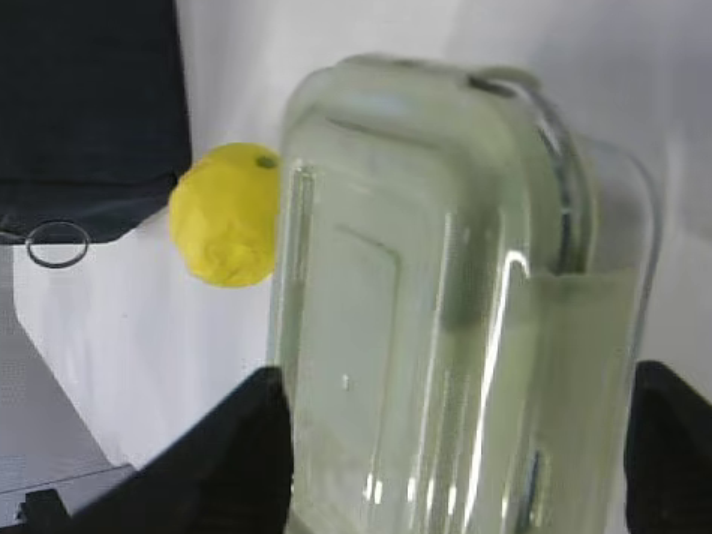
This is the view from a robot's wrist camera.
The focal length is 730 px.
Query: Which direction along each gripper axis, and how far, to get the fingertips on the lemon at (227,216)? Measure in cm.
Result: It's 8.5 cm left, 3.0 cm down and 16.9 cm forward in the gripper's frame.
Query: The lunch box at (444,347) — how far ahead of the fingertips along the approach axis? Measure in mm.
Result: 32 mm.
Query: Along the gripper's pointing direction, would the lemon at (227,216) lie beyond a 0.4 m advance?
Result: No
